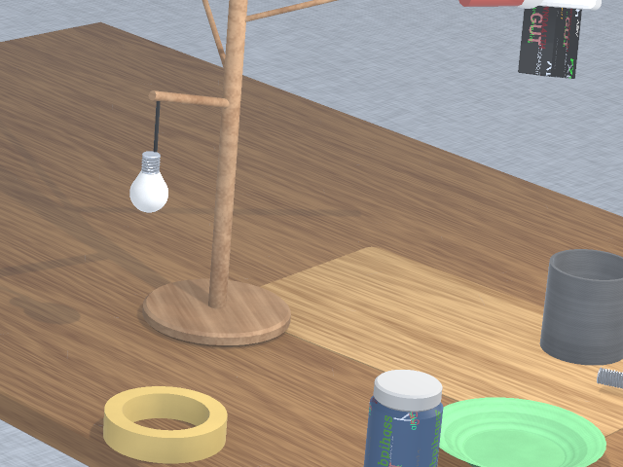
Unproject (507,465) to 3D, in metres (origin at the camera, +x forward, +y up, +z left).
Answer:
(2.333, -0.200, -0.169)

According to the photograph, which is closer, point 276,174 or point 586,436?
point 586,436

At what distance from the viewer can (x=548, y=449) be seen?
2.371 meters

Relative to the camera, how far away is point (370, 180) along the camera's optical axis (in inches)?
118.59

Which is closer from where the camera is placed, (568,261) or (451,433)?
(451,433)

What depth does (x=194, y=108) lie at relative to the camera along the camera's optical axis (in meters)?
3.204

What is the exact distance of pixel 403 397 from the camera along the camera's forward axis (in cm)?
221.3

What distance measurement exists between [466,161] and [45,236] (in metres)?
0.561

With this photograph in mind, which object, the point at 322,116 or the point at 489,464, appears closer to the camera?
the point at 489,464

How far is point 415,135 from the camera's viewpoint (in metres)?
5.382

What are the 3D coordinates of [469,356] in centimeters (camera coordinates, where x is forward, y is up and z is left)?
(256.2, -11.6, -15.0)

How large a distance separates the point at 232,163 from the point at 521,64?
0.651 m

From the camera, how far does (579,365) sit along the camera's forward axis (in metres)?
2.562

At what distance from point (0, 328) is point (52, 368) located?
0.101m

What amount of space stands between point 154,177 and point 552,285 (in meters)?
0.397

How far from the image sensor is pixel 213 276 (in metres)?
2.578

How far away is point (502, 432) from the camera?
7.862ft
